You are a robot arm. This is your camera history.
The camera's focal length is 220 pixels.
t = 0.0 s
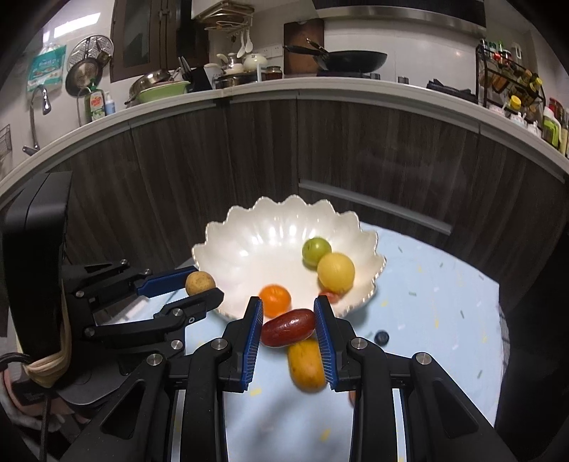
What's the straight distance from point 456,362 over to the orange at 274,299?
It comes to 0.279 m.
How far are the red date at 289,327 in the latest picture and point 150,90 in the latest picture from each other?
Estimated: 1.174 m.
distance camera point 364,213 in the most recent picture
Approximately 0.732 m.
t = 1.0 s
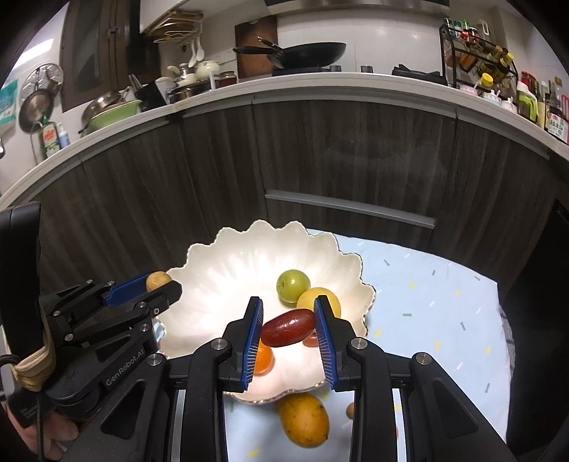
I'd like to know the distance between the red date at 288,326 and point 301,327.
Close to 0.007 m.
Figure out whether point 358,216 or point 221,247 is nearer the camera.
Closer: point 221,247
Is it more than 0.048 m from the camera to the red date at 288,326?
yes
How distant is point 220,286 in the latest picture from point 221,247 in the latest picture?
Looks like 0.066 m.
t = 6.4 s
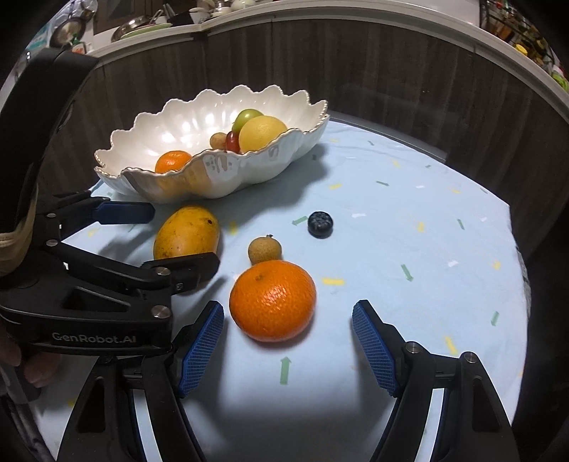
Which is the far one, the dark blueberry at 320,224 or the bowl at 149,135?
The bowl lies farther out.
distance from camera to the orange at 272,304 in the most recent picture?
Somewhere near 0.099 m.
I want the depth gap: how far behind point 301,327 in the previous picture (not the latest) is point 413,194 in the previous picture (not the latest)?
0.435 m, approximately.
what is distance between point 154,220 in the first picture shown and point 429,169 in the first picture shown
Around 0.983 m.
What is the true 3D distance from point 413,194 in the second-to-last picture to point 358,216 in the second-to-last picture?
0.191 m
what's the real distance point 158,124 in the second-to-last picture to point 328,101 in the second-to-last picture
My estimate is 0.635 m.
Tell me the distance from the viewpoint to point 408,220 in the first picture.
Estimated at 0.640 m.
